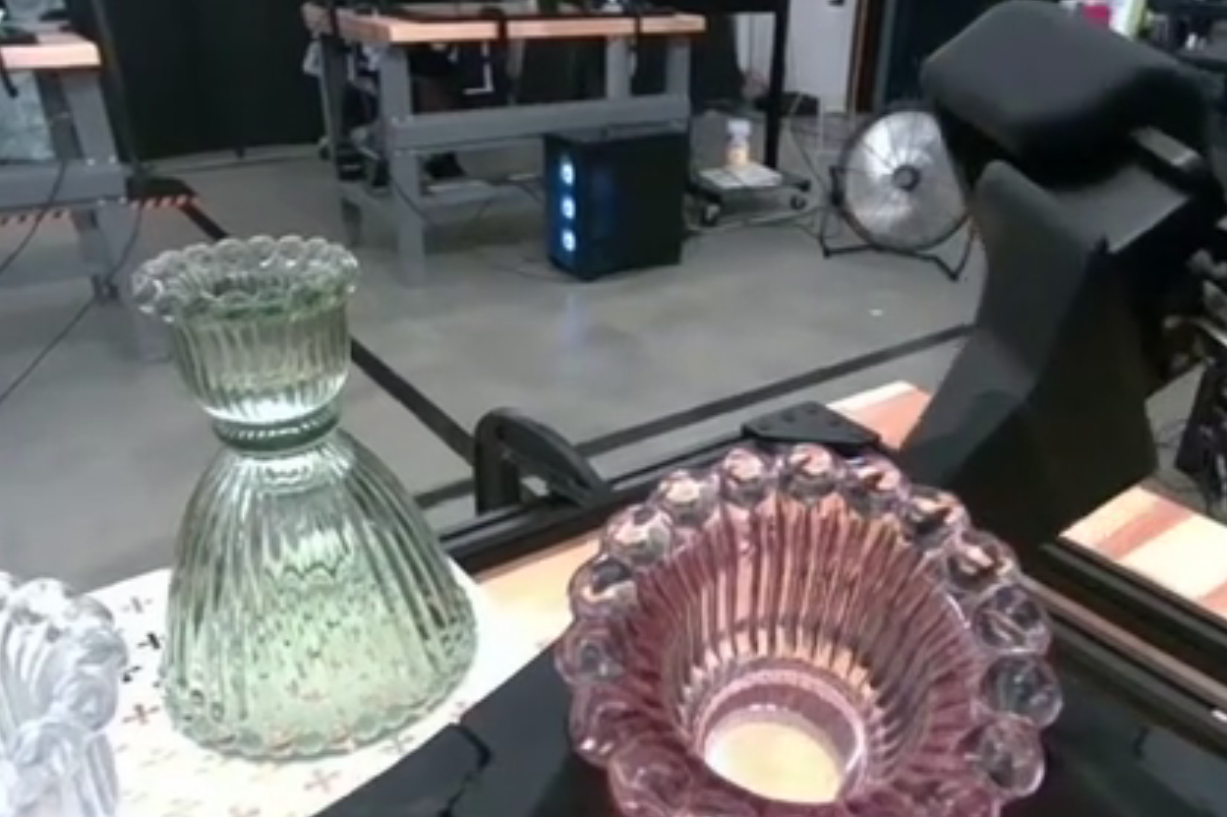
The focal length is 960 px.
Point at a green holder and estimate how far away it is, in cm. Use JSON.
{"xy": [299, 538], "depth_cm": 21.2}
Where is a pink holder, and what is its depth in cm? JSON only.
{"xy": [806, 659], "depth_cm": 9.0}
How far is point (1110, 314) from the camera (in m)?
0.15
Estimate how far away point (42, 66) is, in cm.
227.1
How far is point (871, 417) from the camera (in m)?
0.70
